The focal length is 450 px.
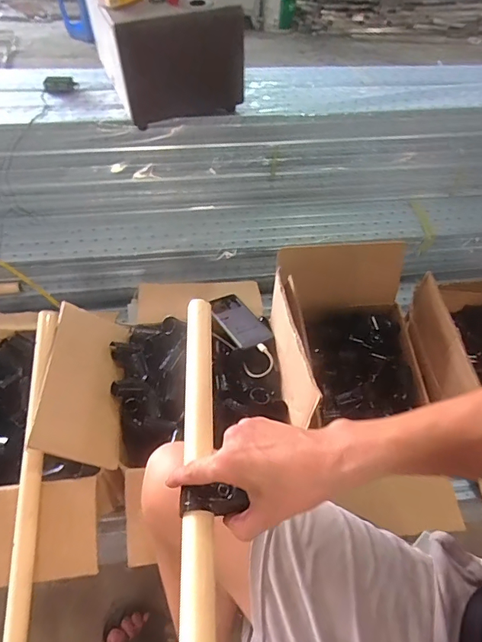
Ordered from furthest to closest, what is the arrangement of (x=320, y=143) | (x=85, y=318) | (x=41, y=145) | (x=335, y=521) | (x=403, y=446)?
(x=320, y=143) > (x=41, y=145) > (x=85, y=318) > (x=335, y=521) > (x=403, y=446)

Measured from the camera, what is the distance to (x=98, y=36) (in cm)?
108.0

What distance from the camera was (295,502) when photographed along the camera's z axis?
0.343m

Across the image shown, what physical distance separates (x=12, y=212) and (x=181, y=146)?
0.438m

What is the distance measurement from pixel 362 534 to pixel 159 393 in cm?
42.3

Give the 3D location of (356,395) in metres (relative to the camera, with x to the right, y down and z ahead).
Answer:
(0.224, 0.144, 0.866)

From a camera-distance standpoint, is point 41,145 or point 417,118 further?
point 417,118

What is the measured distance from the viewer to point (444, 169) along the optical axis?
1.273m

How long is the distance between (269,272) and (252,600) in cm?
87.0

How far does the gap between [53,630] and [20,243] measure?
82.6 cm

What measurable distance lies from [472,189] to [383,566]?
3.967 feet

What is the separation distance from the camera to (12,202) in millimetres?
1060

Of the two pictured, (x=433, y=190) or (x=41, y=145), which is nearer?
(x=41, y=145)

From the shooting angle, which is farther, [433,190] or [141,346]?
[433,190]

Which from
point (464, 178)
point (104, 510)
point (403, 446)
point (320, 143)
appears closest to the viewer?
point (403, 446)

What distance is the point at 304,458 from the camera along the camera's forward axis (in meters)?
0.342

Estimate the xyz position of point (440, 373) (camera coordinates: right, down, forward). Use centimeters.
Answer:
(38.7, 10.3, 86.7)

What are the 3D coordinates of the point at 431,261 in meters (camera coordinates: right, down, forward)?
(0.543, -0.171, 1.273)

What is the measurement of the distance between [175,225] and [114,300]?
10.09 inches

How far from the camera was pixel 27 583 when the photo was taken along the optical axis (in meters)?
0.579

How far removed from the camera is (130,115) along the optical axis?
1010 mm

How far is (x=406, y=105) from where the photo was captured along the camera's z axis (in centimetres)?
114.9

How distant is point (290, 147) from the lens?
45.05 inches
